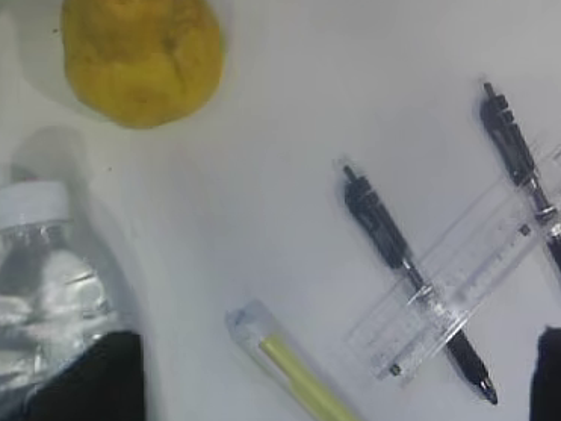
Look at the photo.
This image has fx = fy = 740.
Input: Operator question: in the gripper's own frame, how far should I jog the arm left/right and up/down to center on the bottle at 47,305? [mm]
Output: left 115 millimetres, down 78 millimetres
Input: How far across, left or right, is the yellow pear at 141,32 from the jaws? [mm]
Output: left 74 millimetres
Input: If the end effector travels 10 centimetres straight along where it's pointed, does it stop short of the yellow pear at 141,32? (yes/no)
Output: yes
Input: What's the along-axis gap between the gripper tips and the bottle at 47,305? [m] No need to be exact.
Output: 0.16 metres
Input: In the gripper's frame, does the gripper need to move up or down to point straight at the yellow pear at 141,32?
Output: up
